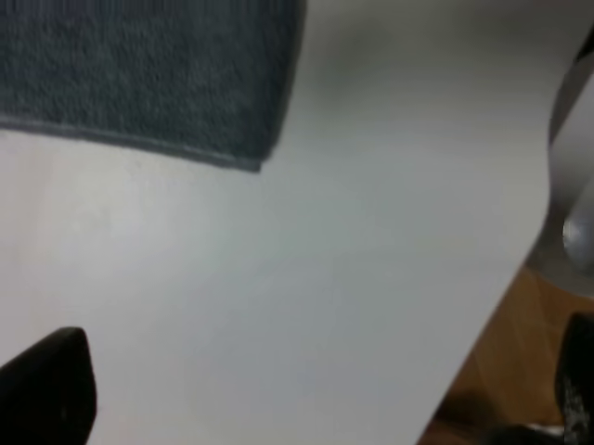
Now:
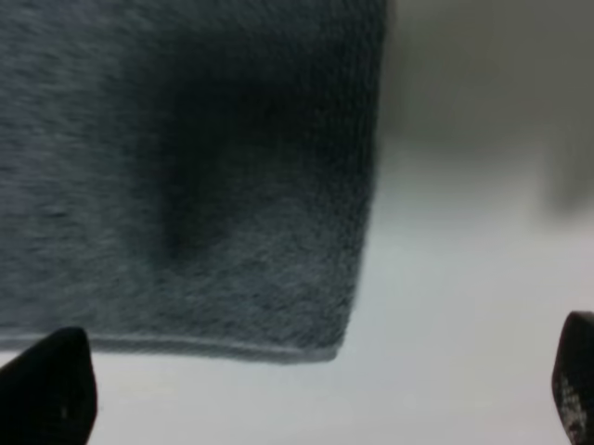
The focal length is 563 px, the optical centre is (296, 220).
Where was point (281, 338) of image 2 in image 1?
[220, 146]
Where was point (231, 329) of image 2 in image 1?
[185, 135]
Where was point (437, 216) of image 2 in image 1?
[336, 66]
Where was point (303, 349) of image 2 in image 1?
[234, 157]
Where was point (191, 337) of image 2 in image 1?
[155, 138]
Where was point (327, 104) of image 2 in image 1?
out of view
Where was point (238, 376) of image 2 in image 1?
[186, 176]
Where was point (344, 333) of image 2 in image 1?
[269, 152]
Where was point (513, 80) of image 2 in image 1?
out of view
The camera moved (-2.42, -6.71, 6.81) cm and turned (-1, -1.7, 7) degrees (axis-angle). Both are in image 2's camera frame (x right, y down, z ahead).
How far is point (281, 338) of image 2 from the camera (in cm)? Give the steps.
In image 1: (220, 146)
Lens distortion: small
With the camera's turn undone = (220, 146) rotated by (1, 1.7, -7) degrees = (228, 145)
Parallax in y = 145 − 338 = -193 px
Pixels from centre = 145 − 220 = -75 px
Depth = (focal length × move down − pixels from centre × move ahead) ÷ parallax = (563 × (-6.71) − (-75) × 6.81) ÷ (-193) = (-3777.73 − (-510.75)) ÷ (-193) = -3266.98 ÷ (-193) = 16.9 cm
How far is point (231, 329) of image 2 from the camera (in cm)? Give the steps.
In image 1: (185, 135)
Lens distortion: small
With the camera's turn undone = (185, 135) rotated by (1, 1.7, -7) degrees = (192, 139)
Parallax in y = 139 − 329 = -190 px
Pixels from centre = 139 − 220 = -81 px
Depth = (focal length × move down − pixels from centre × move ahead) ÷ parallax = (563 × (-6.71) − (-81) × 6.81) ÷ (-190) = (-3777.73 − (-551.61)) ÷ (-190) = -3226.12 ÷ (-190) = 17.0 cm
